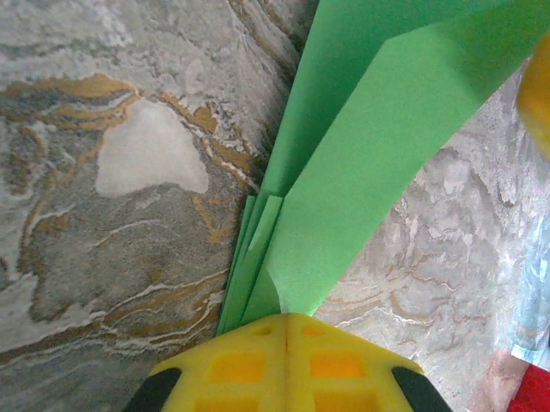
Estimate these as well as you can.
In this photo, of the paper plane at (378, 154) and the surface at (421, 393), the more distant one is the paper plane at (378, 154).
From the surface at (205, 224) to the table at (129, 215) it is 0.016 m.
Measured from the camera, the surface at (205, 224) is 0.073 m away.
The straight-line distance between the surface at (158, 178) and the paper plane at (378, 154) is 0.048 m.
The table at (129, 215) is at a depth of 0.062 m.
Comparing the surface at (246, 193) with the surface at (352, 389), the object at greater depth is the surface at (246, 193).
